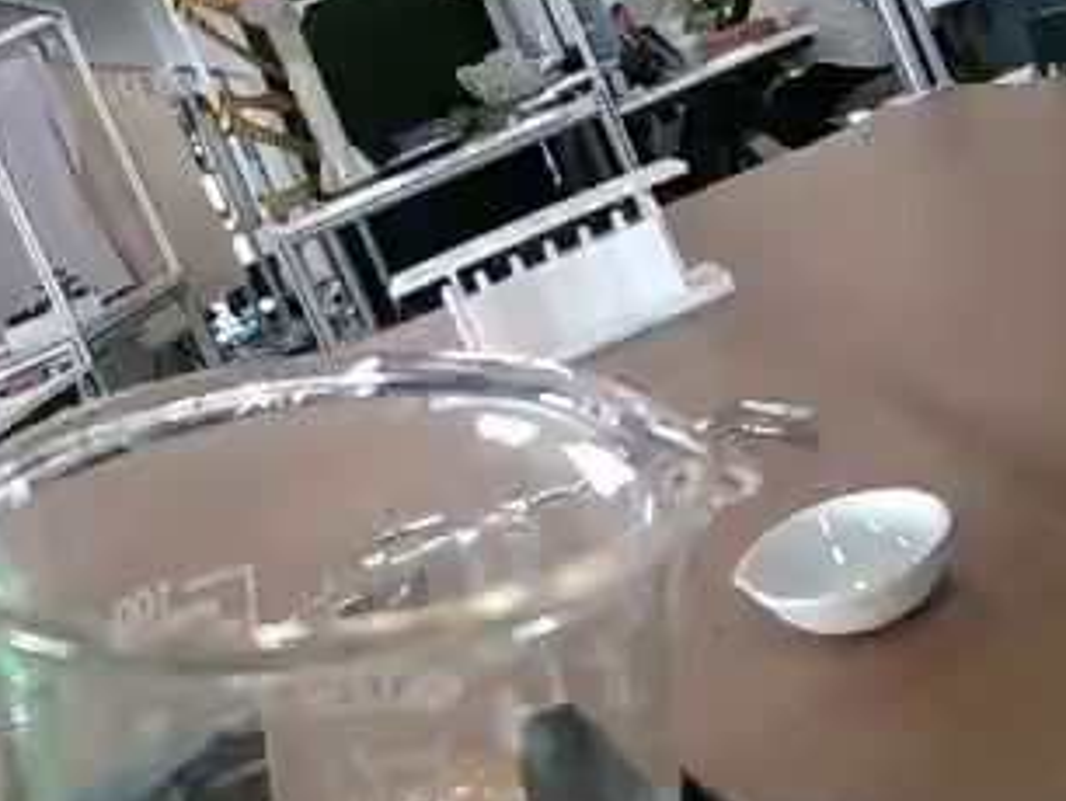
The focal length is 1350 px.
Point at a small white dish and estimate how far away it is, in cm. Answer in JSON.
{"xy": [851, 562], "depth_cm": 41.5}
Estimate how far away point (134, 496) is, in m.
0.125
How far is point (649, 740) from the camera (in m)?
0.103
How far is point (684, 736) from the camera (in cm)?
39.8
